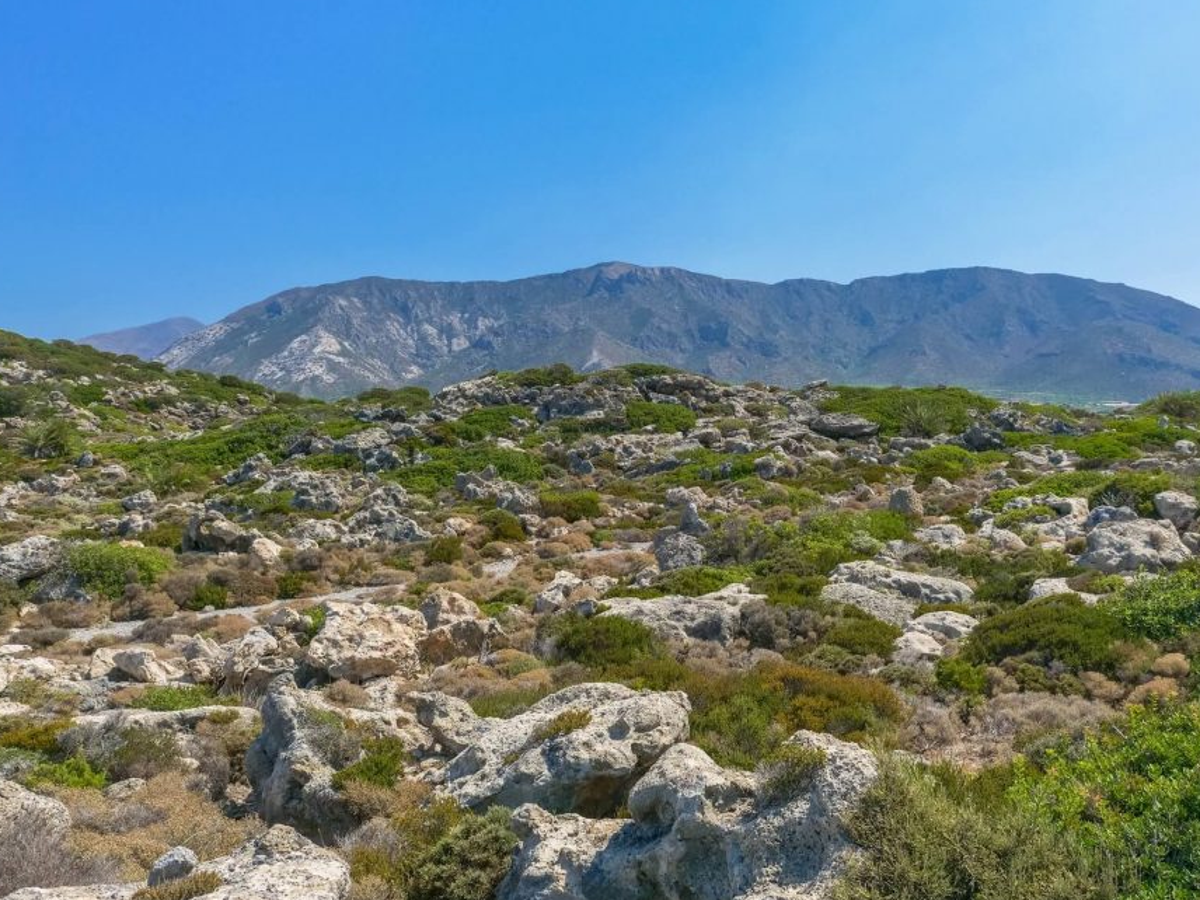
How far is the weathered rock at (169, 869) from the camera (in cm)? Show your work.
Endpoints: (147, 879), (199, 862)
True size ≈ 38.5 cm
Apparent size = √((199 - 147)² + (879 - 862)²) = 55 px
Focal length ≈ 770 px
Depth = focal length × true size / apparent size = 770 × 38.5 / 55 = 539.0 cm
